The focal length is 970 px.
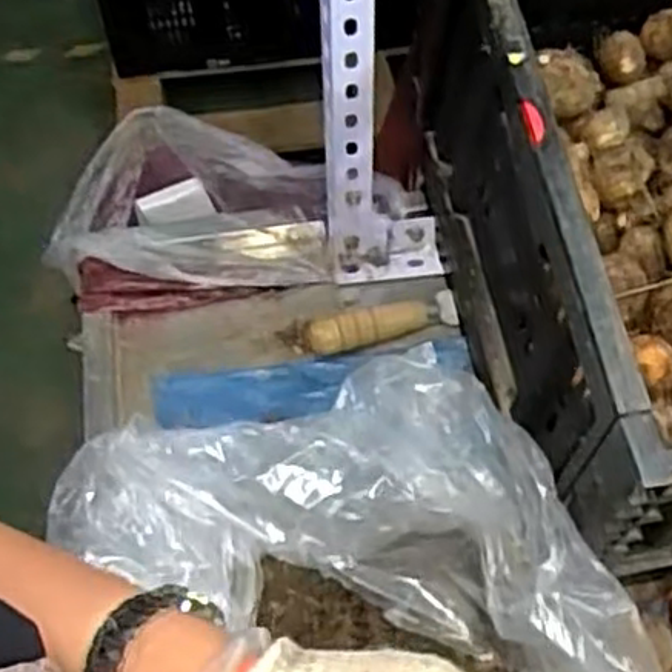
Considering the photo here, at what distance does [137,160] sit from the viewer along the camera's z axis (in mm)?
967

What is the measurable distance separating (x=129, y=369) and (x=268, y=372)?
104mm

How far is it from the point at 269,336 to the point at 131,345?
0.103 meters

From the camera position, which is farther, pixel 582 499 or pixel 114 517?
pixel 114 517

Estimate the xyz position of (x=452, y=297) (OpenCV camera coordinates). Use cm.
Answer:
(8.9, -2.9, 73.7)

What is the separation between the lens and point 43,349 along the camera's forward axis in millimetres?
1821

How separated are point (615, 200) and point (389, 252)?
0.655ft

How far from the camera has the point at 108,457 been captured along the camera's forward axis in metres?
0.554

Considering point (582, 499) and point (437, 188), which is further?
point (437, 188)

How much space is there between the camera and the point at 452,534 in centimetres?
56.7

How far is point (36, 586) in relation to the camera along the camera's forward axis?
392 mm

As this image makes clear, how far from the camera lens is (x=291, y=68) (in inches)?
87.03

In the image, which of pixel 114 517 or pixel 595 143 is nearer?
pixel 114 517

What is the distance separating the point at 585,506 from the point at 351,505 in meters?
0.133

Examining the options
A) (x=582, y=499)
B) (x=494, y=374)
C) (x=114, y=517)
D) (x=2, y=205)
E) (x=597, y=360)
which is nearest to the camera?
(x=597, y=360)

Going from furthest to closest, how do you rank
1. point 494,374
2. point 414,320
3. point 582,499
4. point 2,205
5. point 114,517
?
point 2,205 > point 414,320 > point 494,374 > point 114,517 > point 582,499

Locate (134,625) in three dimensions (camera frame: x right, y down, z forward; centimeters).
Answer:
(-7.7, 11.0, 37.6)

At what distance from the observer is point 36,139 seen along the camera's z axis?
204.2 centimetres

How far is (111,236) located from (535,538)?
41.1 cm

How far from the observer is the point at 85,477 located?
562 mm

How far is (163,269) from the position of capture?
0.736 meters

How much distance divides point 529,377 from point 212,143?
0.465 m

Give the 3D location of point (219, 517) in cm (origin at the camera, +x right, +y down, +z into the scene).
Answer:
(-6.7, 10.5, 56.6)
